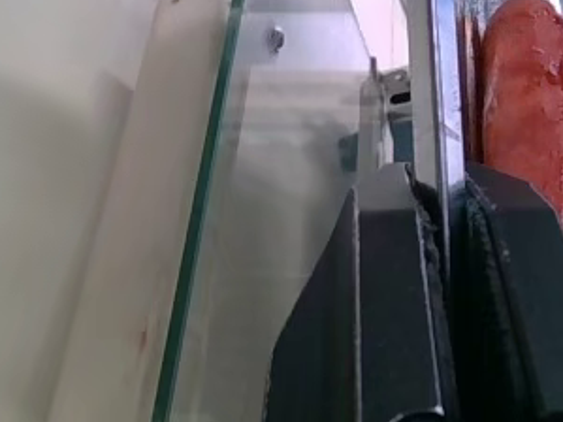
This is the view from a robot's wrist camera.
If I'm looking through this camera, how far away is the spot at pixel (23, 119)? 8 inches.
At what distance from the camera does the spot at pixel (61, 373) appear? 8 inches.
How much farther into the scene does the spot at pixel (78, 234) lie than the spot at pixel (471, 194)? 5 inches.
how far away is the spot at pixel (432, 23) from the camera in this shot 4 inches.
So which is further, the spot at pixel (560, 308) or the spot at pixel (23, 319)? The spot at pixel (23, 319).
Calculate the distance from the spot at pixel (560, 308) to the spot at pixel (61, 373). 6 inches.
